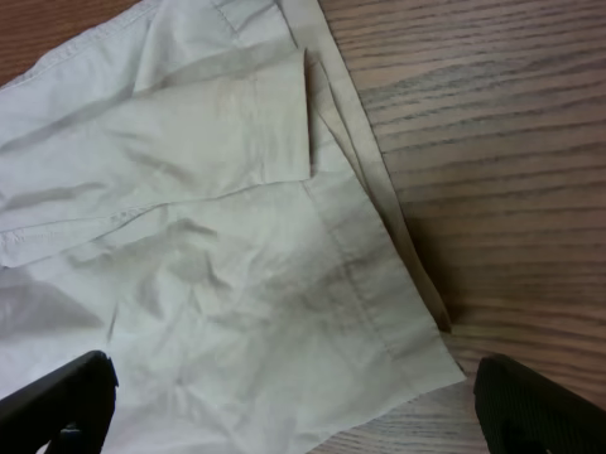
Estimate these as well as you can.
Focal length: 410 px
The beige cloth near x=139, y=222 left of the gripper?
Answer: Yes
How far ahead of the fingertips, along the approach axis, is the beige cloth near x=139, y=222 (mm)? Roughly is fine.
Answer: 172mm
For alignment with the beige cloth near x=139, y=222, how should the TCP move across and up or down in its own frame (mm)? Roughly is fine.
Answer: 102mm left, 38mm down
